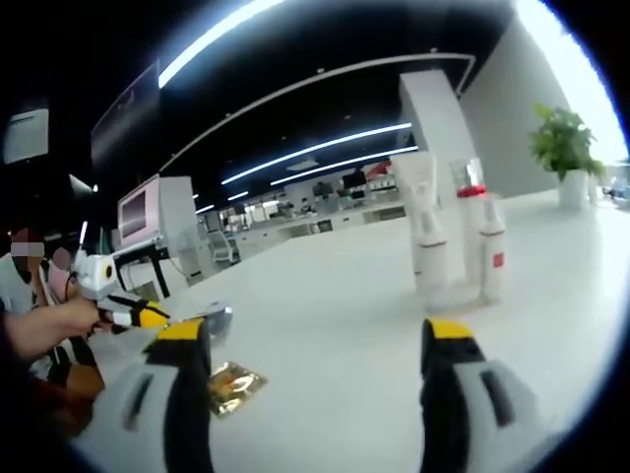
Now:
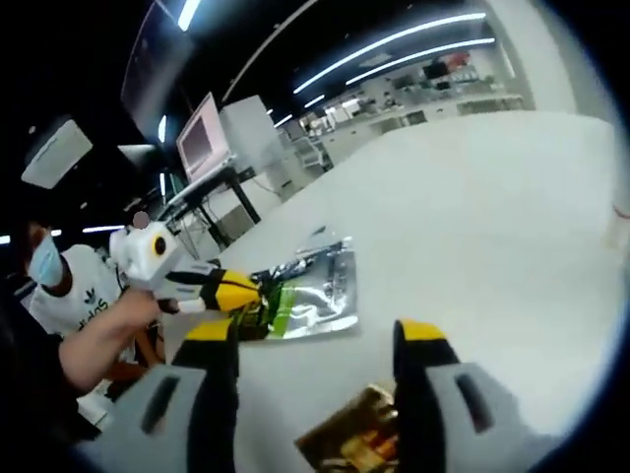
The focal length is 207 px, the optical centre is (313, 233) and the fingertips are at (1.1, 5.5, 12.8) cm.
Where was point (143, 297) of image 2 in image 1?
[87, 305]
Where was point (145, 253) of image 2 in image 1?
[99, 271]
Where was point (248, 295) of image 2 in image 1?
[162, 321]
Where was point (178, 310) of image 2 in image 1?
[112, 321]
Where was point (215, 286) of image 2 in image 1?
[140, 309]
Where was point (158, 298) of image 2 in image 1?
[100, 307]
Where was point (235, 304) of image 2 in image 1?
[152, 325]
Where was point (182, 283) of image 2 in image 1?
[117, 302]
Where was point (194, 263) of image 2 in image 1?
[126, 293]
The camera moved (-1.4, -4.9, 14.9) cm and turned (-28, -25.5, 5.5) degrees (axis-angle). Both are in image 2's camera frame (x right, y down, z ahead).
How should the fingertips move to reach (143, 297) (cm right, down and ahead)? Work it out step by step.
Match in image 1: (87, 305)
Lens distortion: too large to triangulate
Depth by eye ≈ 17.8 cm
Right of the camera ≈ -20.7 cm
Down from the camera ≈ 7.7 cm
From the fingertips = (right, down, depth) - fingertips = (-20.7, 7.7, 17.8) - (1.1, 5.5, 12.8) = (-21.8, 2.2, 5.0) cm
Between the fingers? no
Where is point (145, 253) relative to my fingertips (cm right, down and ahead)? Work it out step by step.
Match in image 1: (99, 271)
Lens distortion: too large to triangulate
Depth by eye ≈ 16.9 cm
Right of the camera ≈ -18.4 cm
Down from the camera ≈ 2.2 cm
From the fingertips = (right, down, depth) - fingertips = (-18.4, 2.2, 16.9) - (1.1, 5.5, 12.8) = (-19.5, -3.3, 4.1) cm
Between the fingers? no
